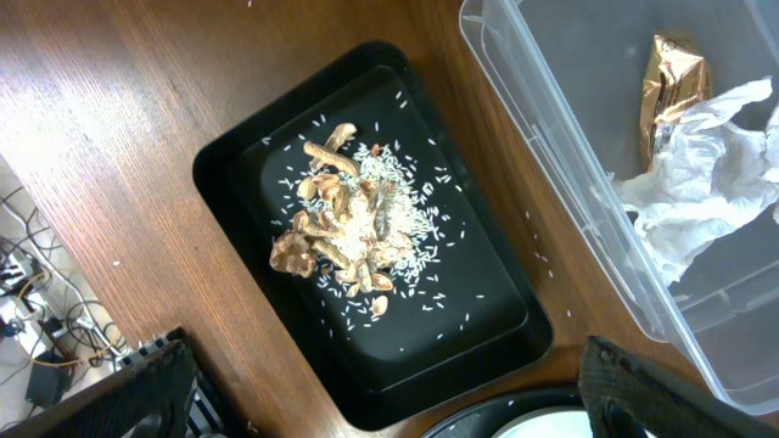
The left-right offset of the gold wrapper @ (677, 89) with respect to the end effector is 0.198 m to the right.
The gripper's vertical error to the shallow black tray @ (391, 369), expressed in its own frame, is 0.212 m down.
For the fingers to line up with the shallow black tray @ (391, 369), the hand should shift 0.001 m to the right.
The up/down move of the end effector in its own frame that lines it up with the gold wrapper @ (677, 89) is 0.034 m up.
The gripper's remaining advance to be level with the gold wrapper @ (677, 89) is 0.211 m.
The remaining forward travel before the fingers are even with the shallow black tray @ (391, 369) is 0.195 m.
